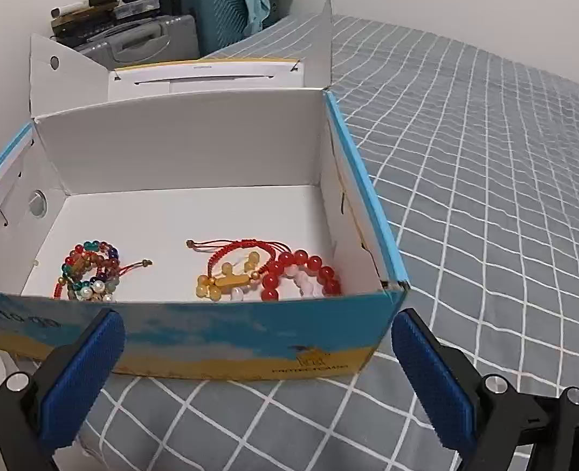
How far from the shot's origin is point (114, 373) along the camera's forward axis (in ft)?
0.735

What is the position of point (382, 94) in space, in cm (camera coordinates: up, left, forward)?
(29.8, -20.5, 65.0)

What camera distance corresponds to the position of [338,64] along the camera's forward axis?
787mm

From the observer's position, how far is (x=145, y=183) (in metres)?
0.363

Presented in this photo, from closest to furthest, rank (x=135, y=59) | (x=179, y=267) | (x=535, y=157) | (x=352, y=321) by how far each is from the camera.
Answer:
(x=352, y=321) < (x=179, y=267) < (x=535, y=157) < (x=135, y=59)

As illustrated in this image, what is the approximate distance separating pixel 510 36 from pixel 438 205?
38.60 inches

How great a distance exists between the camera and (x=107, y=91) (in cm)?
47.7

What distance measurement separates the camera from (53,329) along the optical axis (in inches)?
6.40

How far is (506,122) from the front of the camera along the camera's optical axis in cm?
59.5

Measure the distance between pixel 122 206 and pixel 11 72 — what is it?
2.412 ft

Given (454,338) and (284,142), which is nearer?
(454,338)

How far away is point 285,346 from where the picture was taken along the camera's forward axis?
181 mm

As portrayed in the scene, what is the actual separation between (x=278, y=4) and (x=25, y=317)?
55.58 inches

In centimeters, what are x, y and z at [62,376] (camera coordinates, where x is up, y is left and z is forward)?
(-3.7, 5.6, 6.4)

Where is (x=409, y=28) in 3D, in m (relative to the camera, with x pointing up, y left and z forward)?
(0.720, -0.443, 0.959)

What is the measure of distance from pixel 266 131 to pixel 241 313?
22.9 centimetres

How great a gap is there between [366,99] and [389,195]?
1.119ft

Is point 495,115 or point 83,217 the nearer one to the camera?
point 83,217

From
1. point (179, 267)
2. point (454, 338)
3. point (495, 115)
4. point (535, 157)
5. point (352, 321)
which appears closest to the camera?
point (352, 321)

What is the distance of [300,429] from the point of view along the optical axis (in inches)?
7.83

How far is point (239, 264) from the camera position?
0.987ft

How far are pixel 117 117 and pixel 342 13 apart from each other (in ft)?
3.721
